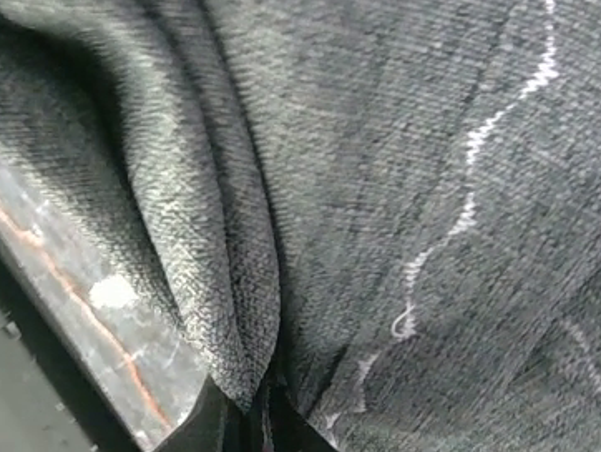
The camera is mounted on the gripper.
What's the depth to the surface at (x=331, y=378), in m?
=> 0.123 metres
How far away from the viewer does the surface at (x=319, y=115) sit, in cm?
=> 10.4 centimetres
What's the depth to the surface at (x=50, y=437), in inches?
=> 8.5 inches
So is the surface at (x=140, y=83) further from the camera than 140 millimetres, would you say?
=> No
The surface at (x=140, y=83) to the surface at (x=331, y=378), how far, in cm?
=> 6.3 centimetres
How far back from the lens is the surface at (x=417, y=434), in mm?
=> 122 millimetres
